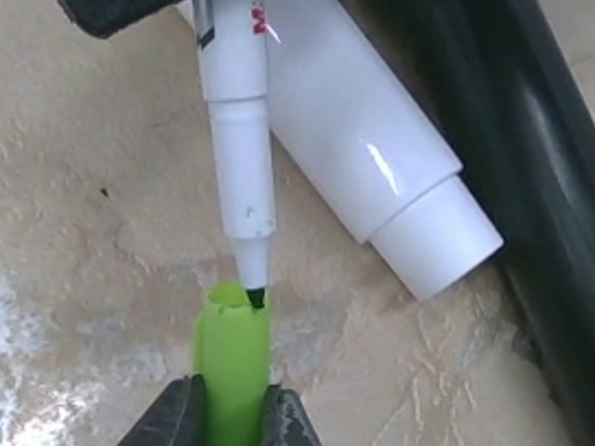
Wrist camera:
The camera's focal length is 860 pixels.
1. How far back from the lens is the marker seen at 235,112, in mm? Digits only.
122
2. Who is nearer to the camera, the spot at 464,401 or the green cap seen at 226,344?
green cap seen at 226,344
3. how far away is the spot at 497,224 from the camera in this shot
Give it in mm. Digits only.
207
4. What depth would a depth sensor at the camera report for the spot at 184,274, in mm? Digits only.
202
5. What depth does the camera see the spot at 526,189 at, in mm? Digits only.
204
